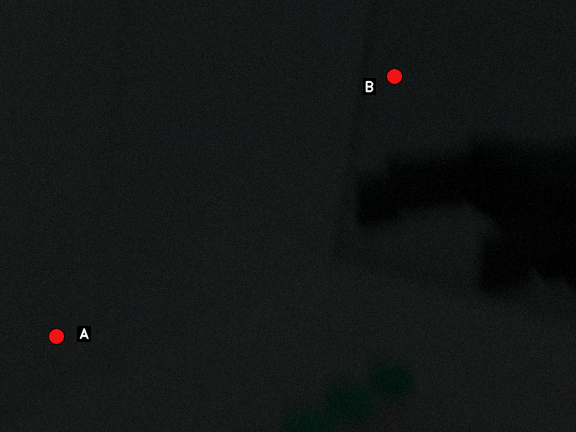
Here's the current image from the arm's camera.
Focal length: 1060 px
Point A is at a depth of 0.66 metres.
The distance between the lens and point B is 1.00 metres.
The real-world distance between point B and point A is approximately 0.46 metres.
